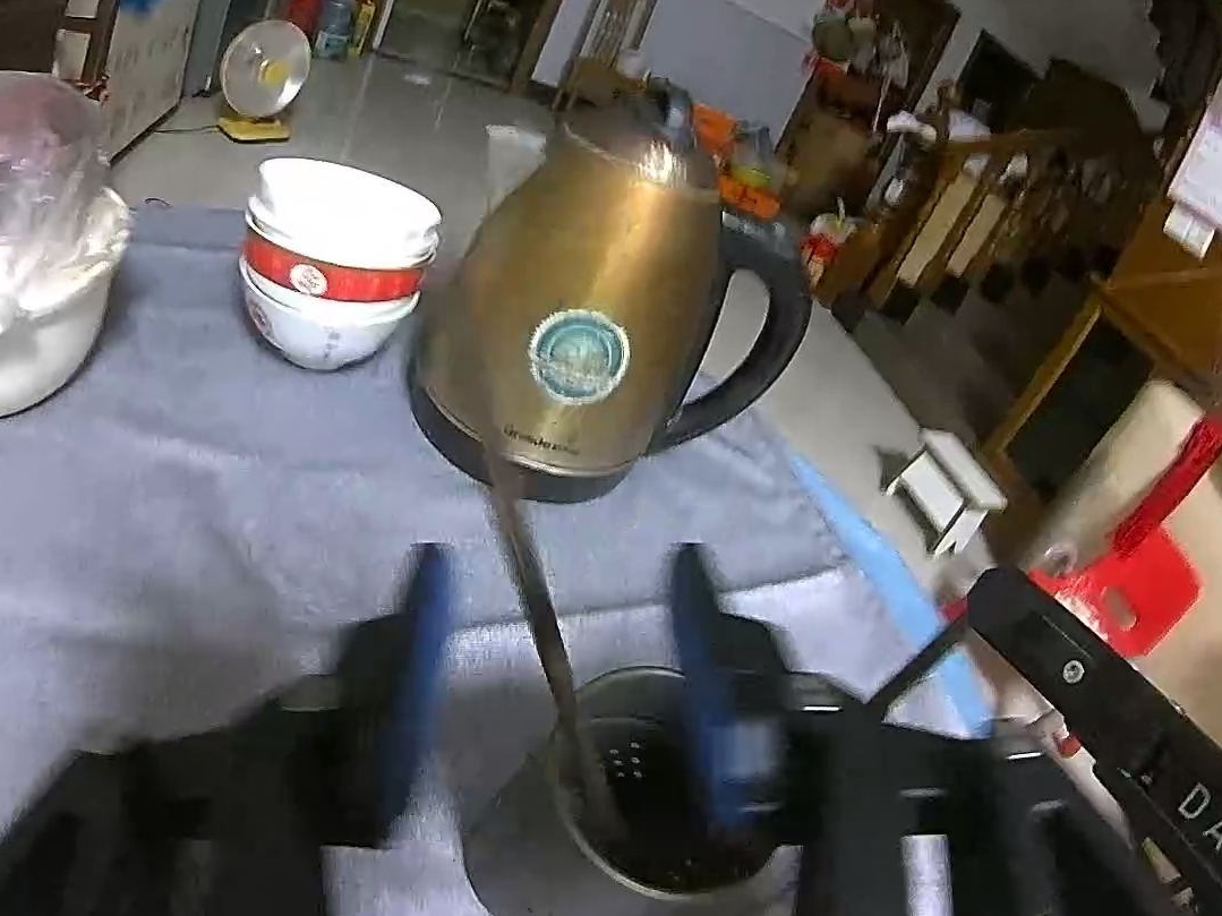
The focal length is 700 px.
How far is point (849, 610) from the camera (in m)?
0.402
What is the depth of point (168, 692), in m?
0.217
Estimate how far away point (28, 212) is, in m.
0.237
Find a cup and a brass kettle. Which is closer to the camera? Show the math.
Cup: pixel (683, 878), depth ≈ 15.7 cm
Brass kettle: pixel (589, 290), depth ≈ 33.3 cm
Compare the depths: 15.7 < 33.3
Answer: cup
